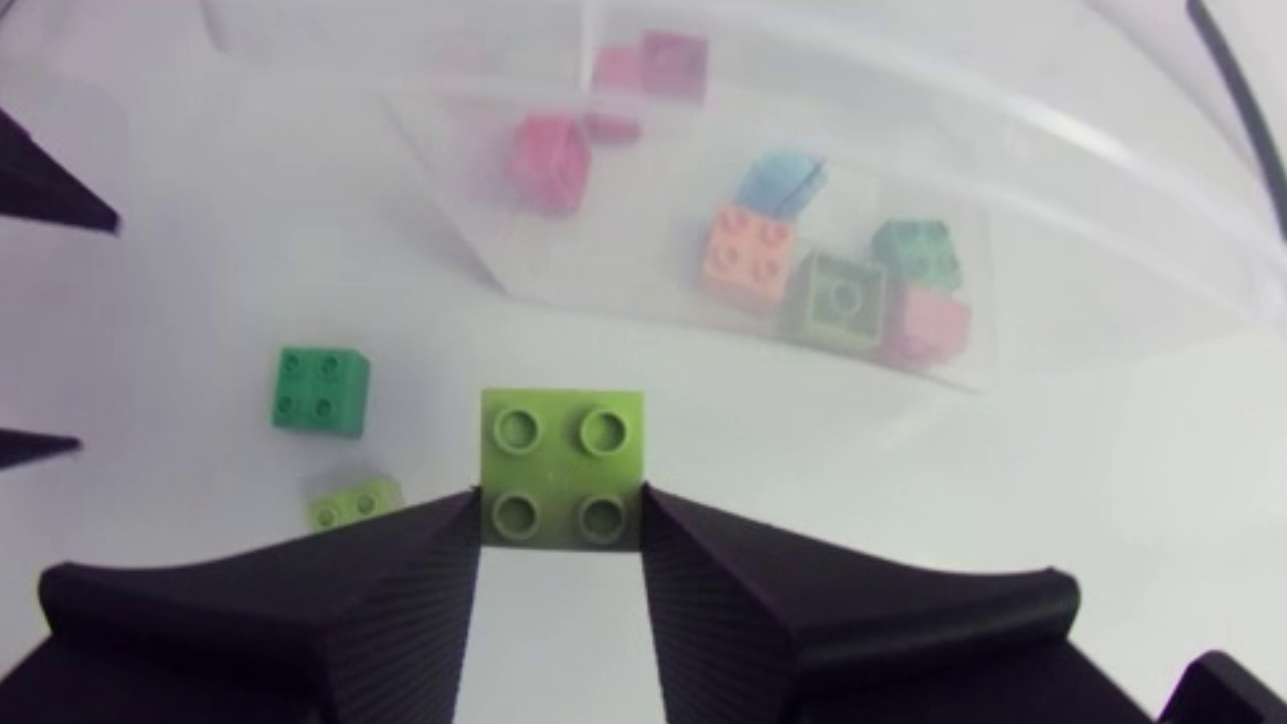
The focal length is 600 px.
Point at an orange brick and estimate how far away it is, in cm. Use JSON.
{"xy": [743, 247], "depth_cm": 14.6}
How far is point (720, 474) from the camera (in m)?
0.215
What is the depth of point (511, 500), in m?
0.106
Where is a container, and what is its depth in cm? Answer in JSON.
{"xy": [1016, 194], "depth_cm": 7.5}
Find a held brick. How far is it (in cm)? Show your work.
Position in the image: (564, 466)
Edges: (479, 470), (643, 470)
Apparent size = 643 - 479 = 164 px
Real size: about 2.9 cm
Depth = focal length * real size / apparent size = 600 * 2.9 / 164 = 10.6 cm
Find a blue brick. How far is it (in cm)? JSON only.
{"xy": [780, 175], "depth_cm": 10.2}
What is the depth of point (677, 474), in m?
0.216
